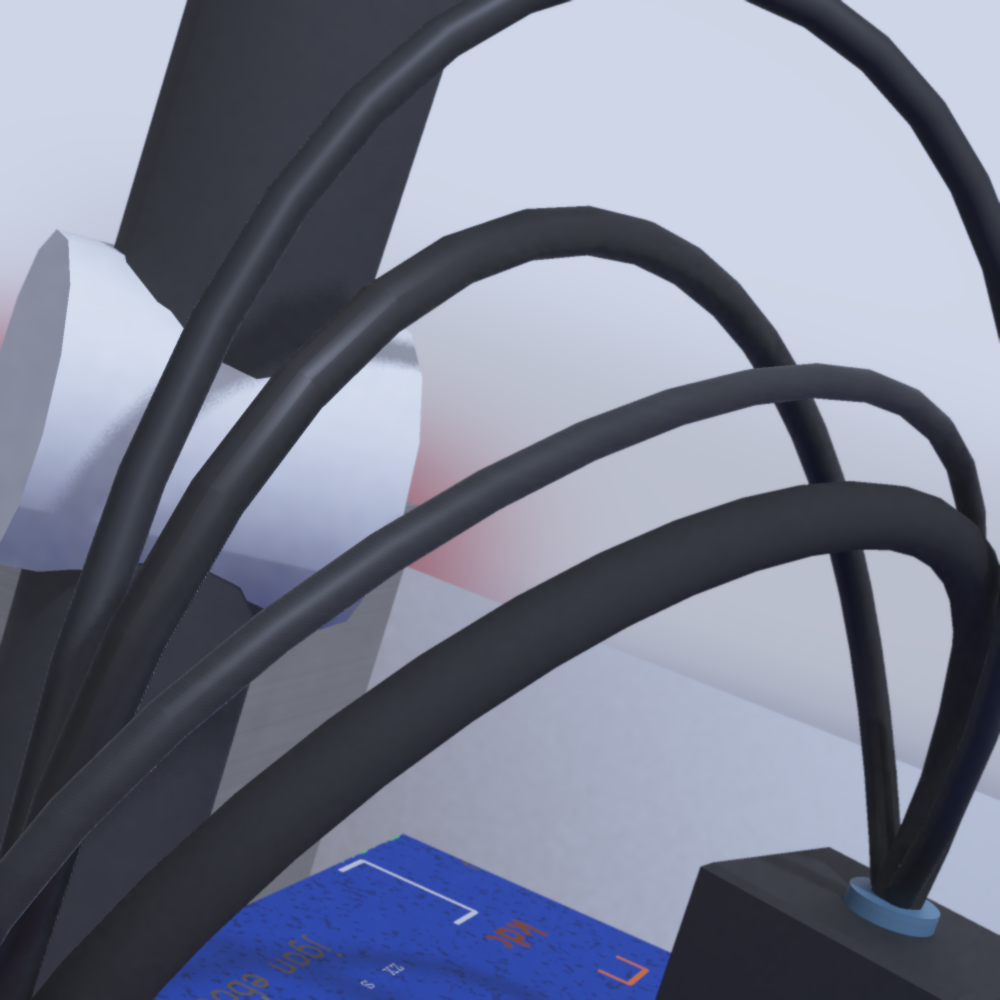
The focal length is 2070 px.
**Taking 0.1 metres as the threshold, is the surface at column 257, row 635 beyond it from the camera?
a. Yes b. No**
a

**Tell me the distance from the viewpoint to the surface at column 586, row 816.
a. 1.681 metres b. 3.496 metres c. 7.272 metres d. 15.127 metres**
b

**At what distance from the camera does the surface at column 695, row 946 appear?
a. 0.121 metres b. 1.124 metres c. 0.254 metres d. 0.535 metres**
d

**Compared with the surface at column 249, row 703, is the surface at column 719, row 947 closer to the camera?
a. No b. Yes**
b

**quick check: the surface at column 651, row 667 or the surface at column 920, row 398 closer to cam?
a. the surface at column 651, row 667 b. the surface at column 920, row 398**
b

**Any idea how far the surface at column 920, row 398 is from the surface at column 249, row 703?
a. 0.827 metres b. 1.508 metres c. 2.750 metres**
b

